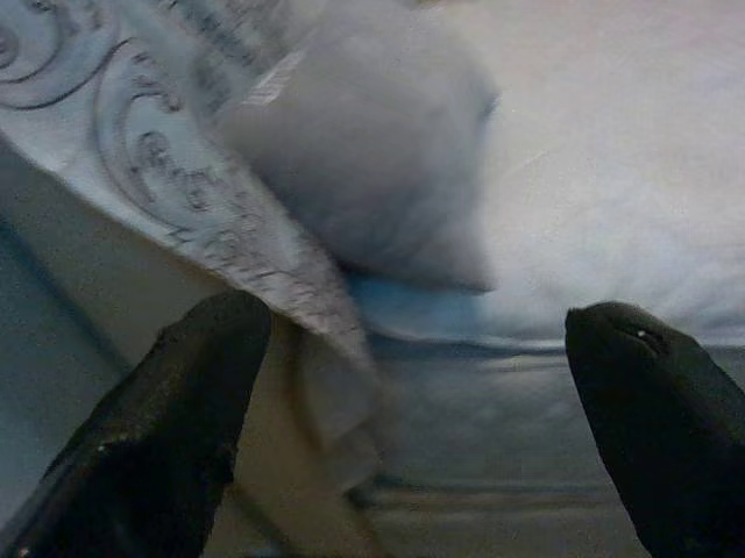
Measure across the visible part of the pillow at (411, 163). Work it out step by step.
Physical span ≈ 21.6 cm
Opposite edges: (293, 49), (477, 228)
Span in pixels = √((477 − 293)² + (228 − 49)²) = 257 px
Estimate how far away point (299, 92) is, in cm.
35.9
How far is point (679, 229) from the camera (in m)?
0.452
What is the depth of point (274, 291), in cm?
28.3
